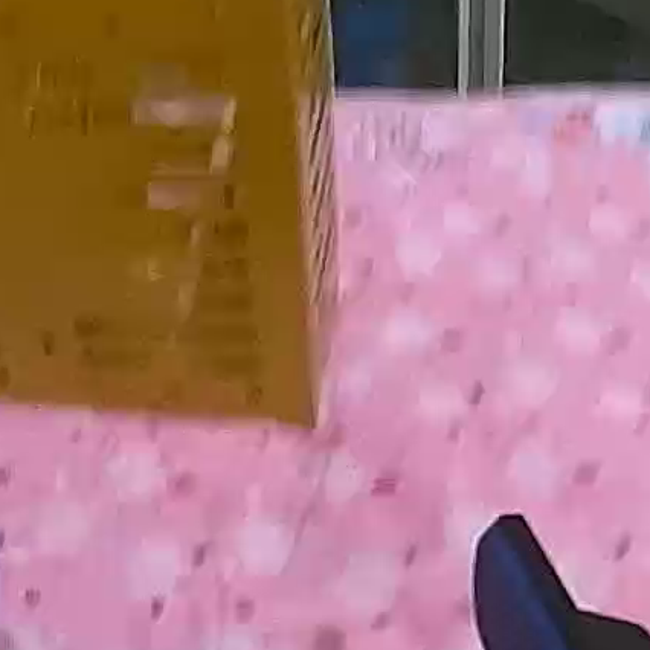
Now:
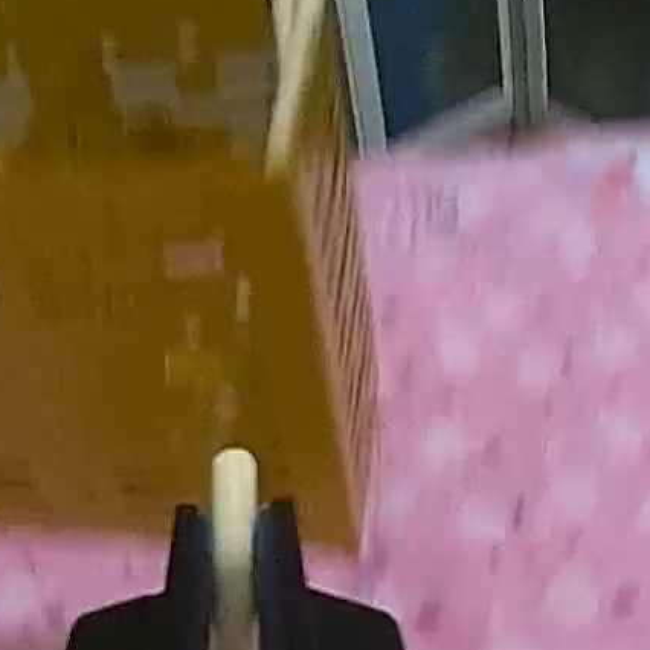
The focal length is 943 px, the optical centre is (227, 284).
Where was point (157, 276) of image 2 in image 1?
[146, 87]
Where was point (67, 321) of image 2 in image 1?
[51, 137]
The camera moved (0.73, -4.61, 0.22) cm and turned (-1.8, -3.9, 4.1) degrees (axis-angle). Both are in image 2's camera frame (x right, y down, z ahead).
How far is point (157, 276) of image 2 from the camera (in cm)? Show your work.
Match in image 1: (146, 87)
Lens distortion: small
Without the rotation = (146, 87) rotated by (1.8, 3.9, -4.1) degrees = (195, 61)
Shift in y = 61 - 276 = -215 px
Pixels from centre = 61 - 284 = -223 px
Depth = (focal length × move down - pixels from centre × move ahead) / shift = (943 × (-4.61) - (-223) × 0.22) / (-215) = (-4347.23 - (-49.06)) / (-215) = -4298.17 / (-215) = 20.0 cm
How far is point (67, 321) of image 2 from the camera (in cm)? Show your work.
Match in image 1: (51, 137)
Lens distortion: small
Without the rotation = (51, 137) rotated by (1.8, 3.9, -4.1) degrees = (105, 119)
Shift in y = 119 - 321 = -202 px
Pixels from centre = 119 - 284 = -165 px
Depth = (focal length × move down - pixels from centre × move ahead) / shift = (943 × (-4.61) - (-165) × 0.22) / (-202) = (-4347.23 - (-36.3)) / (-202) = -4310.93 / (-202) = 21.3 cm
